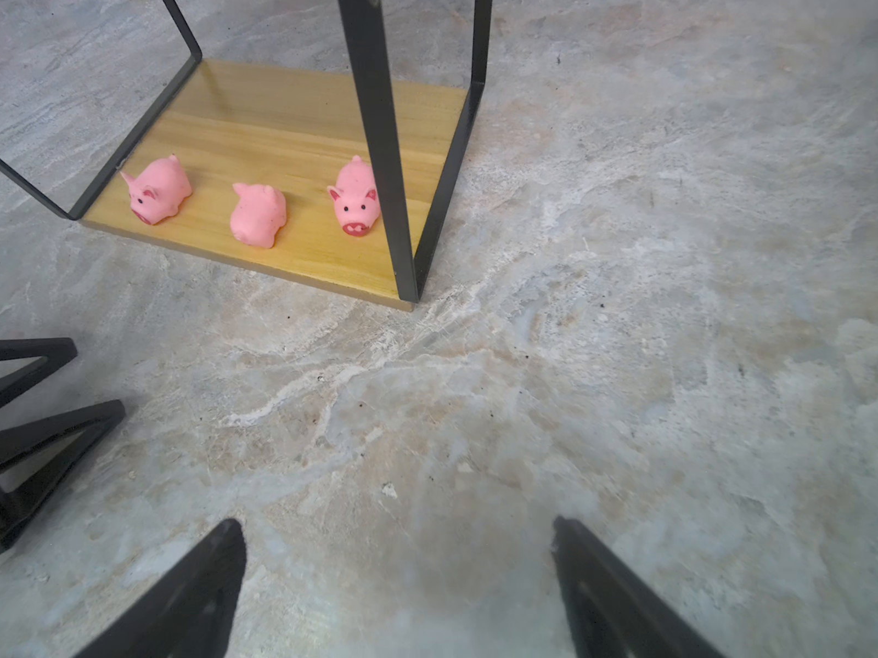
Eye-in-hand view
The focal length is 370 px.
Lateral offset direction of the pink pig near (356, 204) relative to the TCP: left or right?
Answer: left
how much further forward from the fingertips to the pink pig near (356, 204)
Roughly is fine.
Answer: approx. 187 millimeters
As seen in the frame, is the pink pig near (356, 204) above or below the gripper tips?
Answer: above
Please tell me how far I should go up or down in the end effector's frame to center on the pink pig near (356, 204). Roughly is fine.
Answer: 47 millimeters up
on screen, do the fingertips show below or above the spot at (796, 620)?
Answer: above
